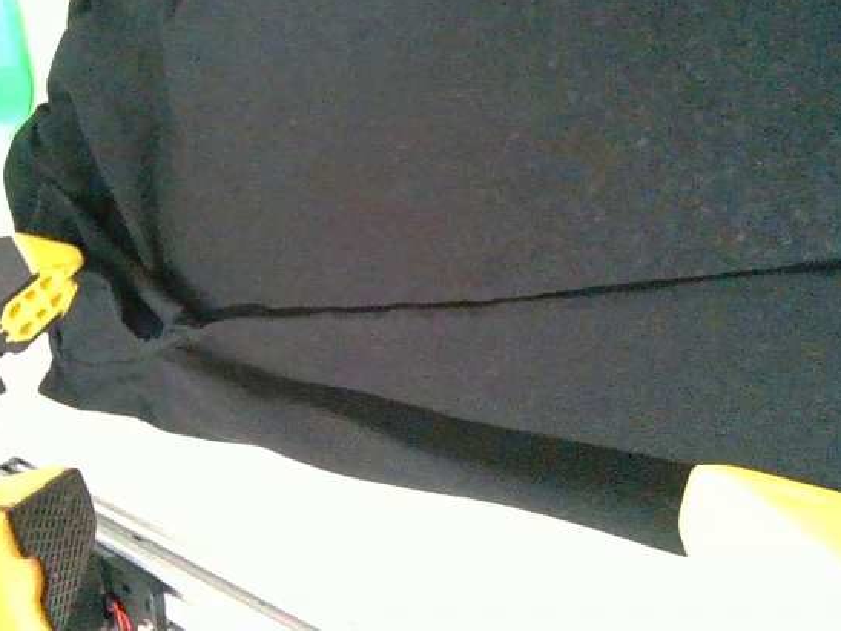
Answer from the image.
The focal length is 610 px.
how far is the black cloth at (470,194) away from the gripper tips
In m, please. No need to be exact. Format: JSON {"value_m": 0.18}
